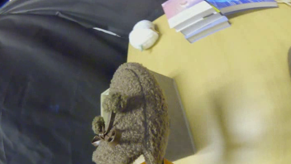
Input: How far is the point at (224, 118) from me, looking through this camera (mm)?
Output: 271 mm
Input: Tell me how much more distant the point at (157, 23) is than the yellow table at pixel (241, 93). Measure in mm.
Output: 419 mm
Input: Tell me which of the grey storage box at pixel (179, 121) and the point at (239, 87) is more distant from the lens.
Output: The grey storage box at pixel (179, 121)
